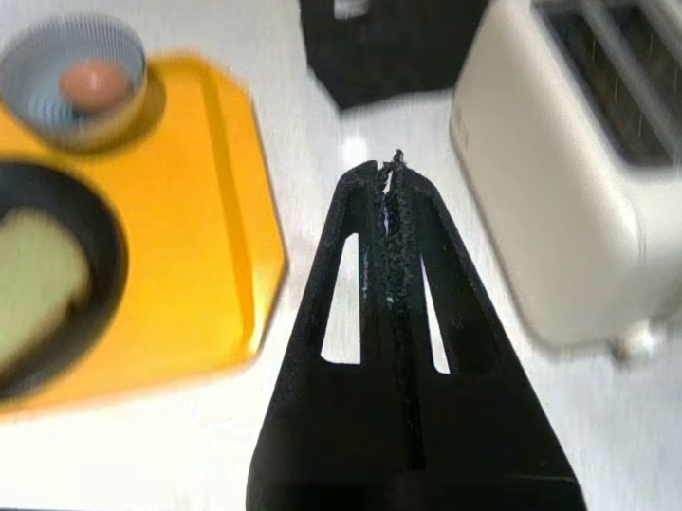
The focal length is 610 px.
- Where is the brown egg located with respect to the camera? Answer as x, y, z in meters, with axes x right, y down, z forward.
= [-0.183, -0.099, 0.491]
